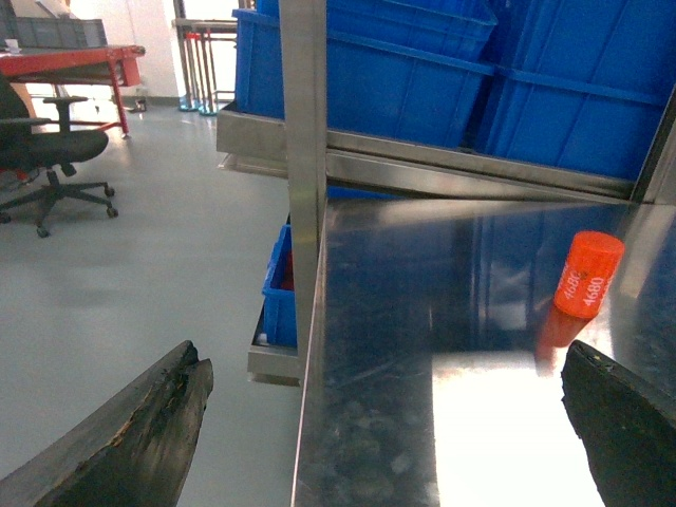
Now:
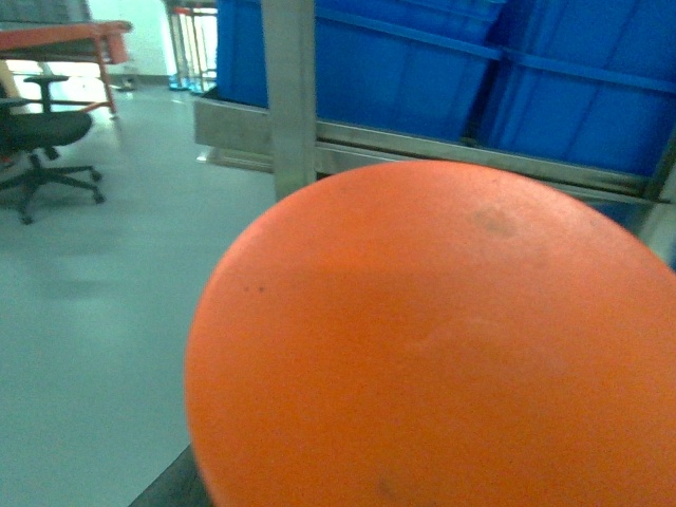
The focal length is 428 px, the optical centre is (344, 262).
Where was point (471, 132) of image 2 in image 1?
[468, 140]
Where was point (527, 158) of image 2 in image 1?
[521, 165]
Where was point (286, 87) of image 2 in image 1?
[301, 99]
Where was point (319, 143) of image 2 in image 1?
[329, 150]
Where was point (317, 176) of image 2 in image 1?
[327, 180]
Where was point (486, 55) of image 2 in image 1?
[481, 71]
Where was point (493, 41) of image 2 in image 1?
[487, 59]
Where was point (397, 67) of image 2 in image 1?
[400, 82]
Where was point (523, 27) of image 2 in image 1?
[514, 46]
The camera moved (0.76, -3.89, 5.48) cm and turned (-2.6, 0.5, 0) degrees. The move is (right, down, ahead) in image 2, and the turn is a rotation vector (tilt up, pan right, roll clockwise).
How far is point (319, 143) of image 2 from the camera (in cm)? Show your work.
Match in image 1: (329, 150)
Lens distortion: small
Corrected for the turn = (329, 150) rotated by (2.6, -0.5, 0) degrees = (325, 129)
Disparity in y = 129 − 143 = -14 px
Pixels from centre = 129 − 262 = -133 px
Depth = (focal length × move down − pixels from centre × move ahead) ÷ disparity = (428 × (-3.89) − (-133) × 5.48) ÷ (-14) = (-1664.92 − (-728.84)) ÷ (-14) = -936.08 ÷ (-14) = 66.9 cm
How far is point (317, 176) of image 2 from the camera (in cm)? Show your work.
Match in image 1: (327, 180)
Lens distortion: small
Corrected for the turn = (327, 180) rotated by (2.6, -0.5, 0) degrees = (323, 160)
Disparity in y = 160 − 176 = -16 px
Pixels from centre = 160 − 262 = -102 px
Depth = (focal length × move down − pixels from centre × move ahead) ÷ disparity = (428 × (-3.89) − (-102) × 5.48) ÷ (-16) = (-1664.92 − (-558.96)) ÷ (-16) = -1105.96 ÷ (-16) = 69.1 cm
